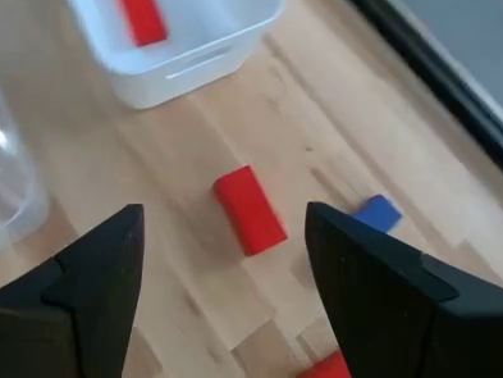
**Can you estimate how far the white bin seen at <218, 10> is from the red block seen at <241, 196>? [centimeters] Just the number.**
18.1

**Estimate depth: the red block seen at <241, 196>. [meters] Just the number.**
0.301

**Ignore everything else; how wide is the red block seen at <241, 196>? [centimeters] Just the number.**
3.0

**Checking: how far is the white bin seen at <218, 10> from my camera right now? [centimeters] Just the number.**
38.1

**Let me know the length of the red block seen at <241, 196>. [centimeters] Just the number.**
5.9

